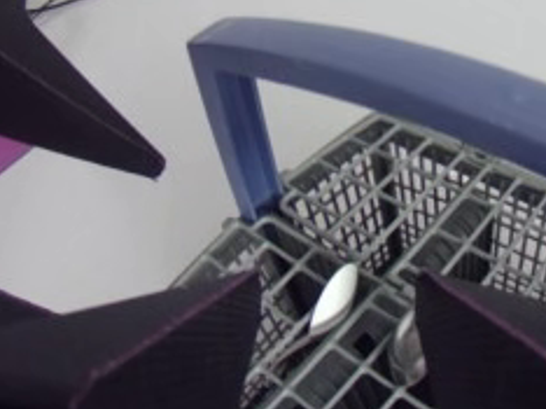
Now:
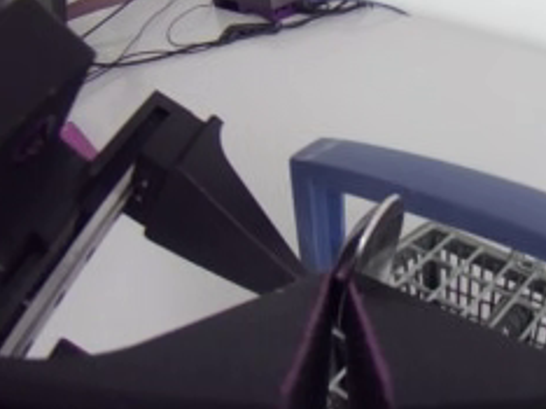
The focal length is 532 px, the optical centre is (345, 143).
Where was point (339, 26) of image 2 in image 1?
out of view
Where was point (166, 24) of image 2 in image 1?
out of view
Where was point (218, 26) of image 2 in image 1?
out of view
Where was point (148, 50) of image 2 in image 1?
out of view
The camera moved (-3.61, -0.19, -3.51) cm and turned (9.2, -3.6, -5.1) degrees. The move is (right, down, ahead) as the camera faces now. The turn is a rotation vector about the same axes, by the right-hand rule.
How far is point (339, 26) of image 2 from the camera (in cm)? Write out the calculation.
Match in image 1: out of view, so can't triangulate
Estimated depth ≈ 90.1 cm
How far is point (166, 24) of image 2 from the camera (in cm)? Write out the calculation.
Match in image 1: out of view, so can't triangulate
Estimated depth ≈ 106.7 cm
